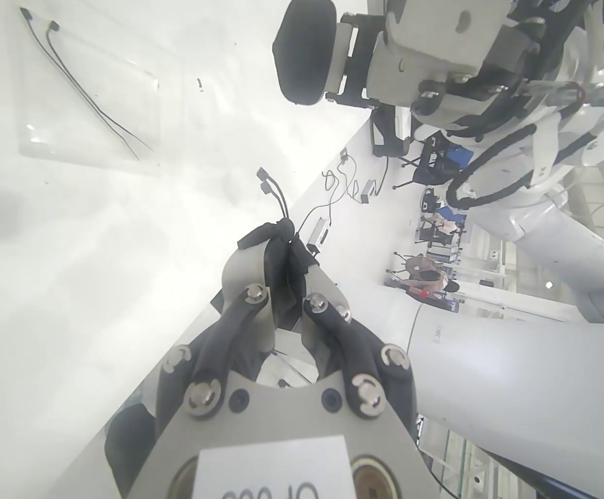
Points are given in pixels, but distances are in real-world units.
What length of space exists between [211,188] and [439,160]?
396.0cm

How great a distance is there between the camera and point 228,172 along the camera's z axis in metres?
0.28

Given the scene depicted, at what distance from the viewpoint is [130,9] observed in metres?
0.17

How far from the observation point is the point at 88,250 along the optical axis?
6.99 inches

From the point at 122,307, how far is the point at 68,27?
0.23m

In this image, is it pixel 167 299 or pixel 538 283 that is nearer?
pixel 167 299

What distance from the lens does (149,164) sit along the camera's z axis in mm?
203

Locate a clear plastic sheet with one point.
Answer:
(138,119)

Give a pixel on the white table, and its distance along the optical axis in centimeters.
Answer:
[89, 243], 17.7 centimeters

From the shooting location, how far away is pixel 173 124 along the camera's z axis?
0.701 ft

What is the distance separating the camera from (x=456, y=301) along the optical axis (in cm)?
524.2

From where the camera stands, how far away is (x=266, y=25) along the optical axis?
0.930 feet

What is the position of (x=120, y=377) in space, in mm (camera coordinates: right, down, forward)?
(-188, 132, 215)

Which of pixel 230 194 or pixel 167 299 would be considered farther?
pixel 230 194

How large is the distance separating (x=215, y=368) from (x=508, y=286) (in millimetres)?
6630

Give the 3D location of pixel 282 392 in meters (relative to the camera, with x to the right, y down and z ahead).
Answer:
(-0.006, 0.040, 0.061)

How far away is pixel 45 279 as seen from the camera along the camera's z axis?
0.16 metres

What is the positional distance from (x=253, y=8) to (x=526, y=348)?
2.060 ft

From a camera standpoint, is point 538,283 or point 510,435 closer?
point 510,435
